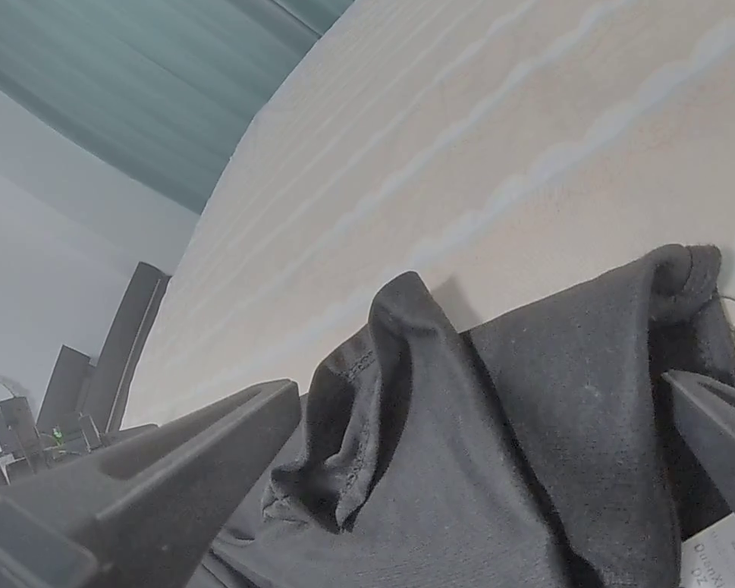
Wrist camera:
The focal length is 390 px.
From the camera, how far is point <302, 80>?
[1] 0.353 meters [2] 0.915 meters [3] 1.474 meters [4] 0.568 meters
[2]
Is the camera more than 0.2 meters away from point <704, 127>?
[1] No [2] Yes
[1]
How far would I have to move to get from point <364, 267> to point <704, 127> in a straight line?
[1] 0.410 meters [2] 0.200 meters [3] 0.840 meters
[2]
